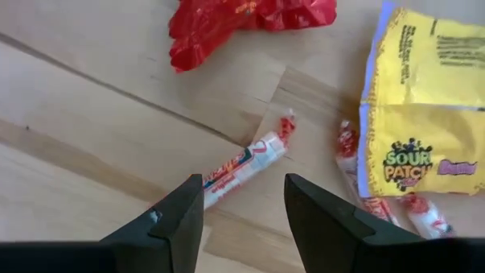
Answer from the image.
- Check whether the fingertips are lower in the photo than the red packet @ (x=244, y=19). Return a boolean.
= True
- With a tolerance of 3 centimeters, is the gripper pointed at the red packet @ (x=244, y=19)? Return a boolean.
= False
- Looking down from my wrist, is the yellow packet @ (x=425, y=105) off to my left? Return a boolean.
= False
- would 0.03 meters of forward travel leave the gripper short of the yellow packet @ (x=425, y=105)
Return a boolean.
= False
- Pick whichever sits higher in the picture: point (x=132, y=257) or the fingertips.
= The fingertips
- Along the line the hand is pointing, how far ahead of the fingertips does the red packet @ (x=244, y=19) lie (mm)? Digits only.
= 17
